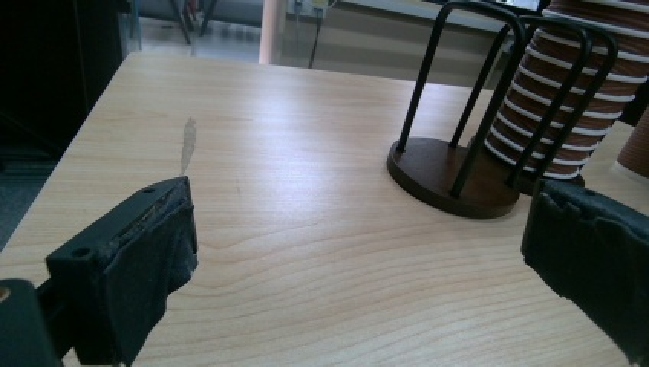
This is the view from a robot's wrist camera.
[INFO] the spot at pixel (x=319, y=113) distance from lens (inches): 13.9
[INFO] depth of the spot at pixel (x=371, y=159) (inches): 11.3
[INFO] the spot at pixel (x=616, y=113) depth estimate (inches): 10.1
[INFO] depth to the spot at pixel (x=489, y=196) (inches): 9.8
